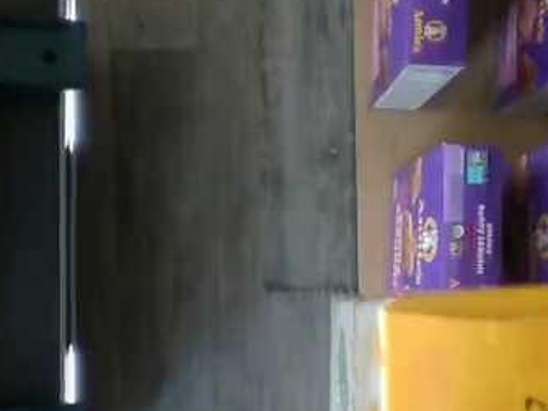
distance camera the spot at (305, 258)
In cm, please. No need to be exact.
100 cm.

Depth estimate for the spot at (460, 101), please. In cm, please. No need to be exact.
94 cm.

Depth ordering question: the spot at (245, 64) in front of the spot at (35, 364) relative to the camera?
No.

